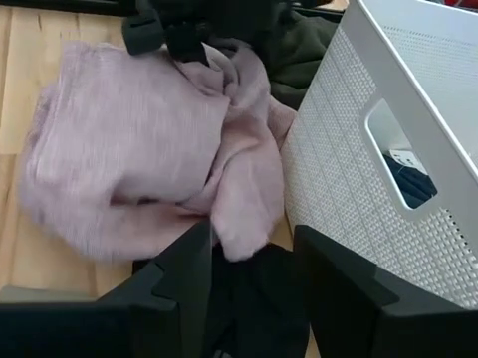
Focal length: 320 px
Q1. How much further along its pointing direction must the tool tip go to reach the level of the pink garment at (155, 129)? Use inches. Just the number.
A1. 6.5

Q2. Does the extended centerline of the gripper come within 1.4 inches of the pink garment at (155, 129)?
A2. No

